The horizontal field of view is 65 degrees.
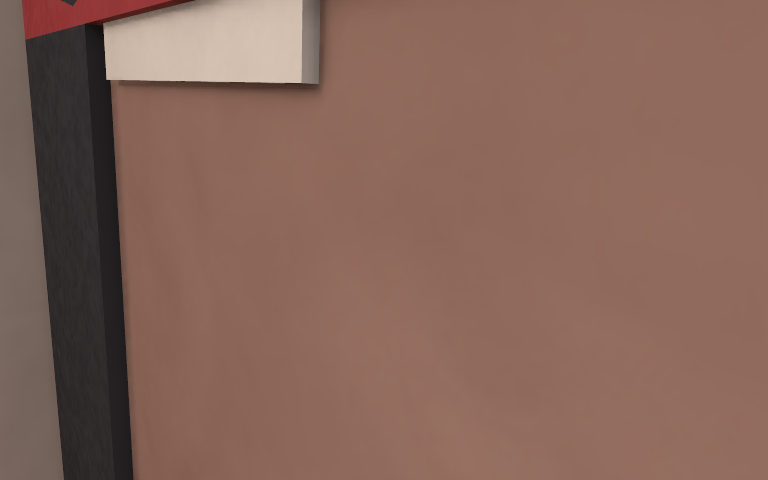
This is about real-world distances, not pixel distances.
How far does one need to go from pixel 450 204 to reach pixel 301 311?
0.27 metres

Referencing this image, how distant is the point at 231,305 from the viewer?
32.59 inches

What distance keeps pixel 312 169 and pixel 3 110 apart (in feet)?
5.07

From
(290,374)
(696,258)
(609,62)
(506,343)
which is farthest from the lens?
(290,374)

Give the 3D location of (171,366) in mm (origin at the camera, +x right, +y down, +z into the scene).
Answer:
(-377, 225, 1063)

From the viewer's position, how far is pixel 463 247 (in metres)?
0.47

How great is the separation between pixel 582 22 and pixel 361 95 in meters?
0.23

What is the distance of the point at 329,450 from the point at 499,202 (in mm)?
375

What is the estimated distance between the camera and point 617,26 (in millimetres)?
349

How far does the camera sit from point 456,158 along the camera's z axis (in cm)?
46.2

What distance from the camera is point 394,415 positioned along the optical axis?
56.0 centimetres

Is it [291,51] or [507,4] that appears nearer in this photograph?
[507,4]

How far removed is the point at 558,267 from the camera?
15.72 inches

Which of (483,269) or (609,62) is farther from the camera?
(483,269)

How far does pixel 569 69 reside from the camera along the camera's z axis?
0.38 meters

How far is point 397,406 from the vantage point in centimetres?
55.5

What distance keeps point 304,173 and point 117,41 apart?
0.61 m

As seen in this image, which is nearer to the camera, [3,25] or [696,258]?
[696,258]

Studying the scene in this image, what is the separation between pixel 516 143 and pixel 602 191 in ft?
0.24

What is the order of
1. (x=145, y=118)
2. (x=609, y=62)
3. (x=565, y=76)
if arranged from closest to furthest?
(x=609, y=62) → (x=565, y=76) → (x=145, y=118)

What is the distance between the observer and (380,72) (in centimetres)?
52.2

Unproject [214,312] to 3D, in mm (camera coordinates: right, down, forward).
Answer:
(-249, 106, 879)

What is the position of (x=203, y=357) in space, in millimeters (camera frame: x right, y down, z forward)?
(-282, 183, 934)
